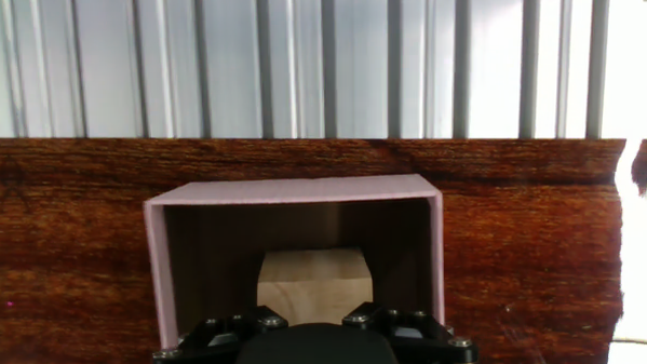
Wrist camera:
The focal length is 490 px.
[request] Check whether the distance from the camera to the pink box at (162, 278) exceeds 10 centimeters.
[1] Yes
[2] No
[reply] 1
[request] Find the distance between the point at (537, 241) and the camera.
[1] 51.1 centimeters
[2] 11.8 centimeters
[3] 31.3 centimeters
[4] 19.2 centimeters
[reply] 3
[request] Camera-to-point at (359, 230) range?
[1] 31.3 centimeters
[2] 18.3 centimeters
[reply] 1
[request] If I'm looking through this camera, how far away is the point at (635, 108)?
[1] 30.0 centimeters
[2] 15.0 centimeters
[reply] 1
[request] What distance is the point at (103, 322) from the camera at?
[1] 33.2 centimeters
[2] 4.0 centimeters
[3] 16.4 centimeters
[4] 8.2 centimeters
[reply] 1
[request] Let me know whether the point at (503, 352) is farther from the camera than 20 centimeters.
[1] No
[2] Yes
[reply] 2
[request] Could you check if the point at (143, 106) is closer to the camera than 50 centimeters?
[1] Yes
[2] No
[reply] 1
